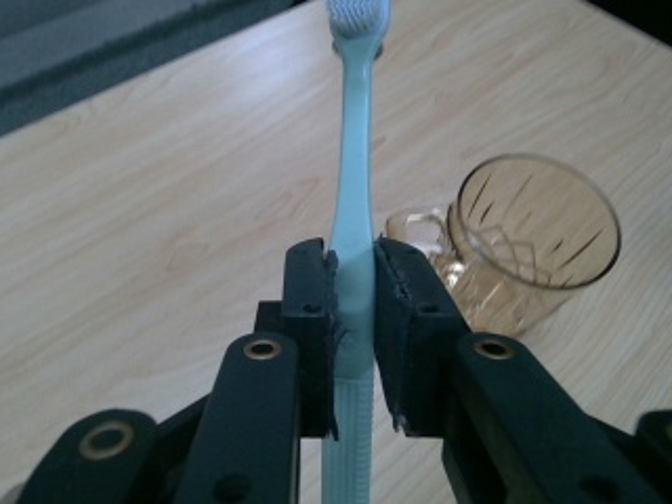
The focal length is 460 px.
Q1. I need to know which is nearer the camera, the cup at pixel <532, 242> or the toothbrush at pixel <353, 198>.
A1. The toothbrush.

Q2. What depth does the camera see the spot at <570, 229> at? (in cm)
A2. 24.9 centimeters.

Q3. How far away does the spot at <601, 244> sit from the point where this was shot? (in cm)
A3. 22.9 centimeters.

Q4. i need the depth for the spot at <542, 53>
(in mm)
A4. 453 millimeters.

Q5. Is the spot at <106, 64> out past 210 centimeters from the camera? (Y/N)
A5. N.

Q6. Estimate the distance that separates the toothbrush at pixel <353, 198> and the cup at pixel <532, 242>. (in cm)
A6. 20.2 centimeters.

